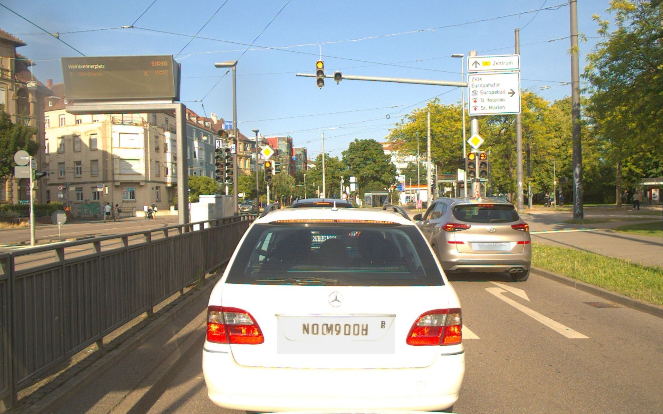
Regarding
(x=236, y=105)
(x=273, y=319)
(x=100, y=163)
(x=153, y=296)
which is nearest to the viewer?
(x=273, y=319)

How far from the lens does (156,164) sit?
78.7 meters

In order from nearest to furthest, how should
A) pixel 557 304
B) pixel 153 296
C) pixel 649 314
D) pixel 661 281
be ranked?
pixel 153 296
pixel 649 314
pixel 557 304
pixel 661 281

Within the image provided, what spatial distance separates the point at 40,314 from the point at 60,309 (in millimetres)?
320

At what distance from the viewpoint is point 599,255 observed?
12768 millimetres

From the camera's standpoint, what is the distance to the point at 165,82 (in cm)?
837

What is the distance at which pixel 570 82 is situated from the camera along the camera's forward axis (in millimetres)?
29668

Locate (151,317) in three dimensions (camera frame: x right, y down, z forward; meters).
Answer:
(-2.09, 1.22, 6.28)

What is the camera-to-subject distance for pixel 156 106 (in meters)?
8.40

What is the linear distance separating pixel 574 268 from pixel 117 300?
965 centimetres

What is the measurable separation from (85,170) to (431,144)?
46094mm

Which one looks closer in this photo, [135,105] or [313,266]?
[313,266]

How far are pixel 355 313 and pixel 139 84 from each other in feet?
21.0

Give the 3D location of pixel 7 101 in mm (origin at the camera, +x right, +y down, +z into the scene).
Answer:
(-29560, -8742, 50040)

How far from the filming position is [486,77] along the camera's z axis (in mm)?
18988

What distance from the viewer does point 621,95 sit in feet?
76.4

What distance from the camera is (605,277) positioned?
10.4m

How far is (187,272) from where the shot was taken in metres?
8.06

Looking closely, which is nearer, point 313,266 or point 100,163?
point 313,266

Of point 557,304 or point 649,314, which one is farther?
point 557,304

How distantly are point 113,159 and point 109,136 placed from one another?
3.02 metres

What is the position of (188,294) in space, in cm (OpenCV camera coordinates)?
(-209, 122, 785)

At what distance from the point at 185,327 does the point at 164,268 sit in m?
0.86
